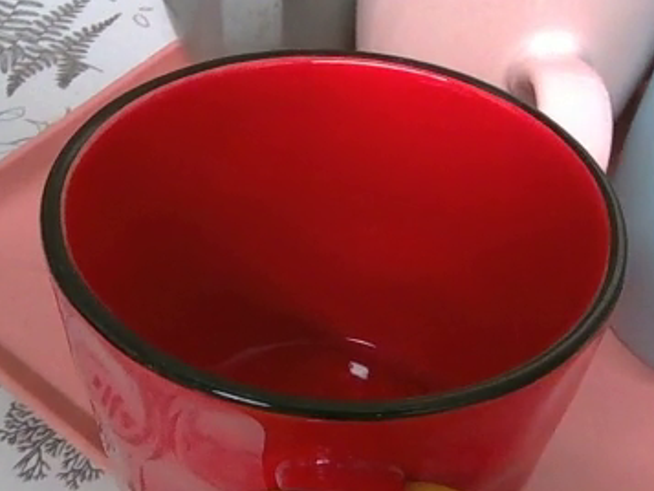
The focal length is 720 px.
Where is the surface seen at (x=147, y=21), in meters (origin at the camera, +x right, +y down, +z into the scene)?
(-0.074, -0.092, 0.296)

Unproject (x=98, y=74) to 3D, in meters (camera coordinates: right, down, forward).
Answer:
(-0.087, -0.065, 0.274)

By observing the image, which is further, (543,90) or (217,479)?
(543,90)

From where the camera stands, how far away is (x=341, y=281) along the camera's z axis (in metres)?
0.17

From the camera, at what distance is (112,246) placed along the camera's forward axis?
125 mm

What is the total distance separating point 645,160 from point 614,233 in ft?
0.22

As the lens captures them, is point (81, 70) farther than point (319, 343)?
Yes

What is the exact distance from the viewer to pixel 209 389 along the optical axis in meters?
0.08

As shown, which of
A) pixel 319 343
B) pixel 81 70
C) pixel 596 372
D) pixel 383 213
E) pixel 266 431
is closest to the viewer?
pixel 266 431

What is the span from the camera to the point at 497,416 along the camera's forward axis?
0.285 ft

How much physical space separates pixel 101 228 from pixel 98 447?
0.08 metres

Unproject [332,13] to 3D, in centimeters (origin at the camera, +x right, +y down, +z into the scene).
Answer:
(0.2, -6.7, 20.7)

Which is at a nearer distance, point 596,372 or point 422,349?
point 422,349

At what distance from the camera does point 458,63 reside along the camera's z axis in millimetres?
160

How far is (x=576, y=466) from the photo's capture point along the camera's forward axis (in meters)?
0.18

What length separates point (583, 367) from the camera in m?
0.10

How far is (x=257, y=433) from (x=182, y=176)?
68 millimetres

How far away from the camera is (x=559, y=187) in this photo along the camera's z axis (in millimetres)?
125

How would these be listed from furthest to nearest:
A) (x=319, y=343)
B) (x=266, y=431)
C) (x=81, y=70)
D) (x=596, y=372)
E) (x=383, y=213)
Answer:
(x=81, y=70), (x=596, y=372), (x=319, y=343), (x=383, y=213), (x=266, y=431)

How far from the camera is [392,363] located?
0.18 metres

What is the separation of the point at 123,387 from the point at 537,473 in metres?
0.12

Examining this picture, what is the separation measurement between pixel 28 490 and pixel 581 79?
15.9 centimetres

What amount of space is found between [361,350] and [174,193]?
6.5 centimetres
